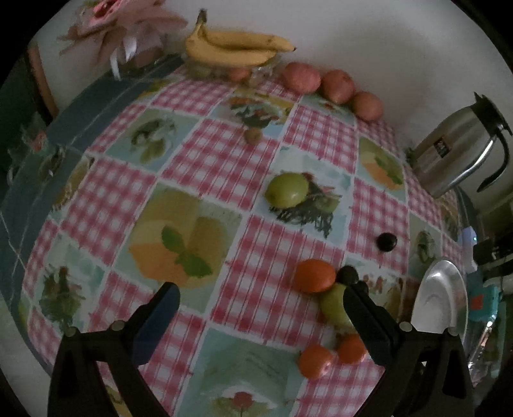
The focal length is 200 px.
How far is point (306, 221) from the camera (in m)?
0.230
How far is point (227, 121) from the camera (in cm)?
26.7
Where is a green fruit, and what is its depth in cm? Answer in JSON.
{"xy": [287, 190], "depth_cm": 20.2}
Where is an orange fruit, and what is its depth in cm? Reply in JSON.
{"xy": [314, 275], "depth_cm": 17.4}
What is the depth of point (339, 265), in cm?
21.7
